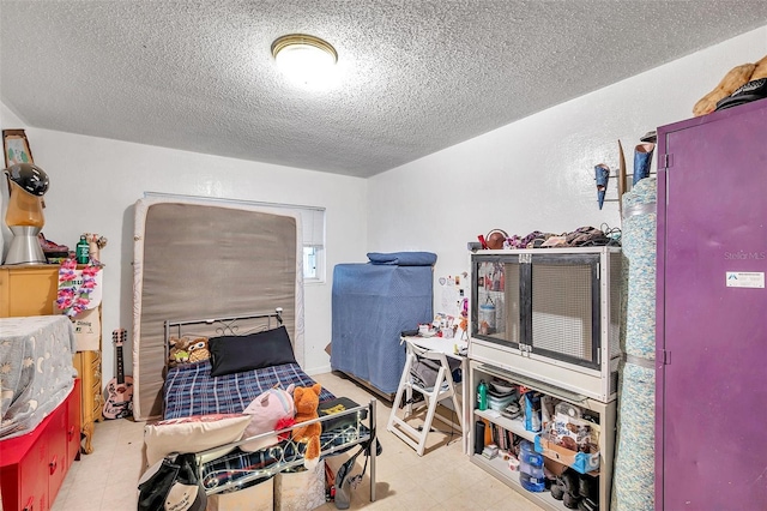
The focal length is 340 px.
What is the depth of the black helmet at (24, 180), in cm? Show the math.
Edges: (5, 168), (49, 187)
Real size: about 34.1 cm
Size in pixels = sqrt((49 - 5)^2 + (187 - 168)^2) = 48 px
Depth = focal length * real size / size in pixels = 340 * 34.1 / 48 = 241.5 cm
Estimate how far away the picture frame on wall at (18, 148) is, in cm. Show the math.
Edges: (7, 129), (7, 167)
Real size: about 29.0 cm
Size in pixels = 167 - 129 = 38 px
Depth = focal length * real size / size in pixels = 340 * 29.0 / 38 = 259.5 cm
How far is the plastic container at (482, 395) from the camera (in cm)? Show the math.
Edges: (482, 380), (482, 410)
Real size: about 22.5 cm
Size in pixels = 410 - 380 = 30 px
Depth = focal length * real size / size in pixels = 340 * 22.5 / 30 = 255.0 cm
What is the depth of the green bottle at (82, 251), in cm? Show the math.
Edges: (82, 234), (83, 264)
Real size: about 23.9 cm
Size in pixels = sqrt((83 - 82)^2 + (264 - 234)^2) = 30 px
Depth = focal length * real size / size in pixels = 340 * 23.9 / 30 = 270.9 cm
